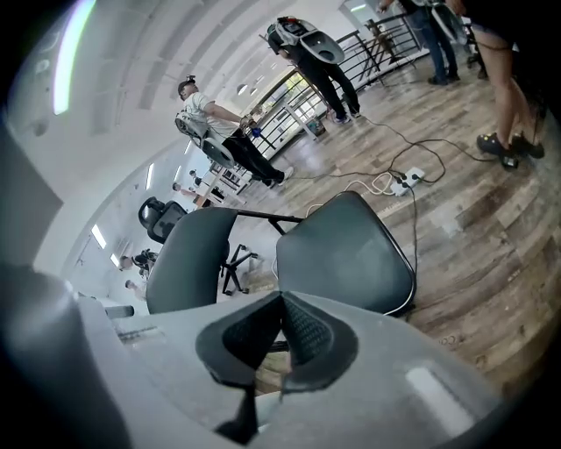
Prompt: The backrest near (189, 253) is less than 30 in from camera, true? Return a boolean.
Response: true

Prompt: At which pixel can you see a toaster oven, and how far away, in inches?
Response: not in frame

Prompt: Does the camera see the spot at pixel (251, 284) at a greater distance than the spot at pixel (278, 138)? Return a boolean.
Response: false

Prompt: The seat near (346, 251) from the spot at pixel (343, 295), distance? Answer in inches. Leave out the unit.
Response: 4.4

